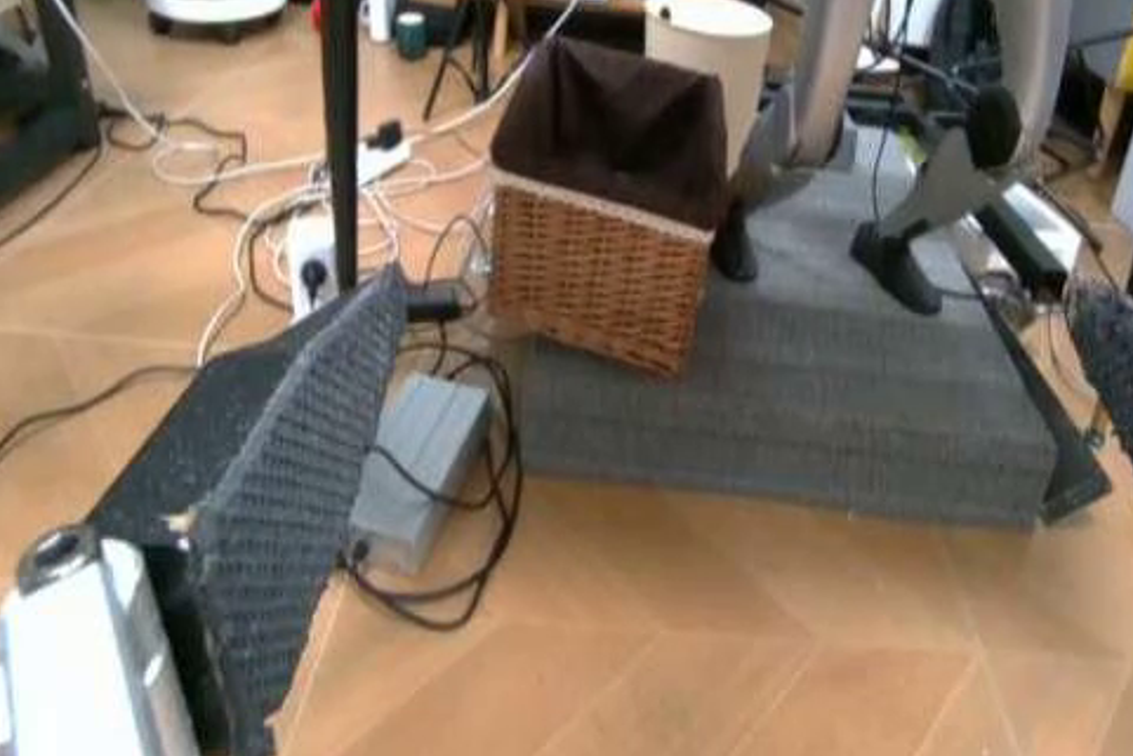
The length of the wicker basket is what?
11.5 inches
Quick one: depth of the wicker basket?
41.6 inches
